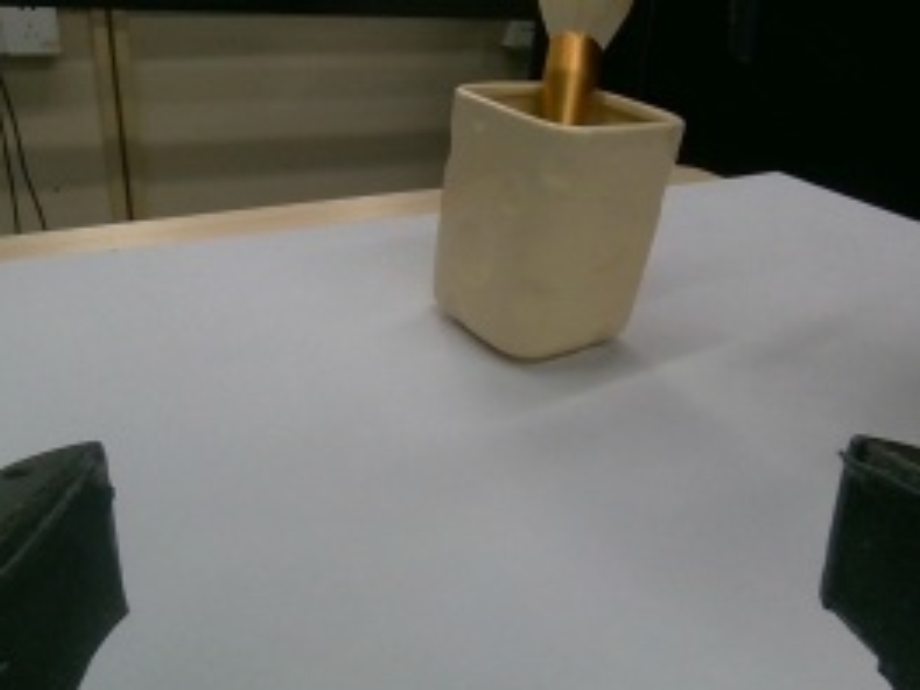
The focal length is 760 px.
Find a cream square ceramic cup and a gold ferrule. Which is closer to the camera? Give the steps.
Cream square ceramic cup: pixel (550, 187), depth ~ 30.5 cm
Gold ferrule: pixel (571, 64), depth ~ 34.2 cm
Depths: 30.5 < 34.2
Answer: cream square ceramic cup
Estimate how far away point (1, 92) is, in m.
1.242
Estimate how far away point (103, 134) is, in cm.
137.3
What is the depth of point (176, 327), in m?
0.358
